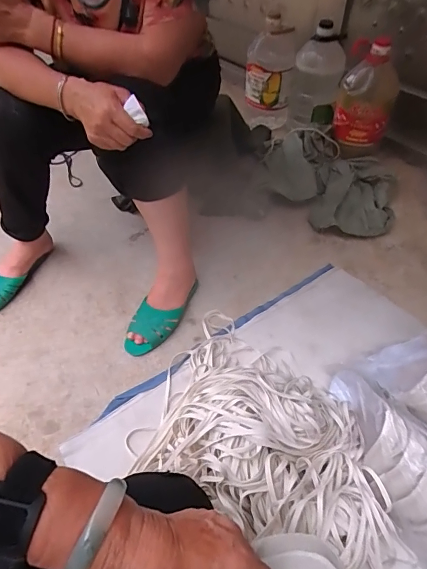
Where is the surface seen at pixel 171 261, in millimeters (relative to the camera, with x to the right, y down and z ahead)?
(-89, -48, 845)

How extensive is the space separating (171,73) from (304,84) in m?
0.750

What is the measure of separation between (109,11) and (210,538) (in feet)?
2.469

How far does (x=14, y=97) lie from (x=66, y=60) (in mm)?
110

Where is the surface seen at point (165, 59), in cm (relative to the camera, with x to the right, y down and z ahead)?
(-8.2, -38.6, 68.6)

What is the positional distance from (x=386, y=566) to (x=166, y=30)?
0.913 m

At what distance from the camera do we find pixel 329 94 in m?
1.317

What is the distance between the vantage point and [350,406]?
0.726 metres

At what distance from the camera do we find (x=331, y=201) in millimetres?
1088

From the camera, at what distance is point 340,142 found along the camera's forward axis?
1211 mm

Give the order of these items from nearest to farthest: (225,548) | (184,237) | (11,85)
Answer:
(225,548)
(11,85)
(184,237)

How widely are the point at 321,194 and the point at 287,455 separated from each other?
75.2cm

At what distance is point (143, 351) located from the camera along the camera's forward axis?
2.877 ft

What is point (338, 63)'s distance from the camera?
124.4cm

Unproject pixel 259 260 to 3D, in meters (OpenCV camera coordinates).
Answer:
(0.117, -0.062, 1.018)

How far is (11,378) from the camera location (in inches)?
33.10

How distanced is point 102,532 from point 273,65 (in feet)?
4.573

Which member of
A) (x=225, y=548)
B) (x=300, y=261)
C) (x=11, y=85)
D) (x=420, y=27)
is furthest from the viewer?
(x=420, y=27)

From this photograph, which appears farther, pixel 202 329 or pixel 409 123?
pixel 409 123

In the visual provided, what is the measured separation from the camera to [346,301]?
0.934 m

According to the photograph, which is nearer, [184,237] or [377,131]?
[184,237]

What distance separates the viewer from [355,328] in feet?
2.879

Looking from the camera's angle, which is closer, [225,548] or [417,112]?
[225,548]
